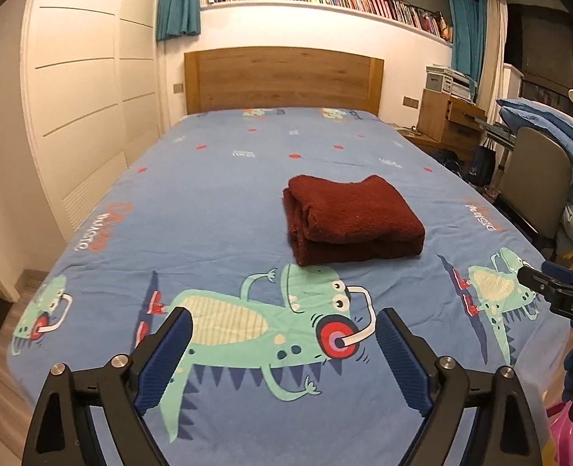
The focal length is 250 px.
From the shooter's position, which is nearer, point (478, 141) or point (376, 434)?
point (376, 434)

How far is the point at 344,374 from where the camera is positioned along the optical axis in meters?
0.249

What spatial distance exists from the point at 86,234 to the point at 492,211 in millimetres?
1199

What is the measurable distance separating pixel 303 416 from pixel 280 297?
174 millimetres

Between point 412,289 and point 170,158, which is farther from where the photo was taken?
point 170,158

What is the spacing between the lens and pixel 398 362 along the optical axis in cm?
8.1

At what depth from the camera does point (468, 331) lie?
0.294m

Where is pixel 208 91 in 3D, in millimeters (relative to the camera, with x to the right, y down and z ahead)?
(-588, -1076, 1582)

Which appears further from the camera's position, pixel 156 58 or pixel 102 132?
pixel 156 58

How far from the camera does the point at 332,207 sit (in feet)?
1.306

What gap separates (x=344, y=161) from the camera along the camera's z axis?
31.51 inches

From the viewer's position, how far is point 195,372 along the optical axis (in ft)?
0.793

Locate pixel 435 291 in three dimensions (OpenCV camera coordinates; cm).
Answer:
(25.7, 9.9, 35.8)

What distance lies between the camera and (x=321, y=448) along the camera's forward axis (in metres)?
0.177

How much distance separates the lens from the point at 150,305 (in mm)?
312

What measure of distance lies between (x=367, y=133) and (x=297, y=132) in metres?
0.401

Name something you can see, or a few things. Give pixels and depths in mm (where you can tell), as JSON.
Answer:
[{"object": "bed", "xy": [200, 219], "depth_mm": 491}, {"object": "white wardrobe", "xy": [80, 103]}, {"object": "dark red sweater", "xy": [354, 221], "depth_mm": 380}, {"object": "wooden nightstand", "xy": [448, 121], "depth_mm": 1464}, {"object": "grey chair", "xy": [536, 183]}, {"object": "wooden headboard", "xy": [282, 79], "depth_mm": 1576}]

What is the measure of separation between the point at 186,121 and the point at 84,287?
134.0cm
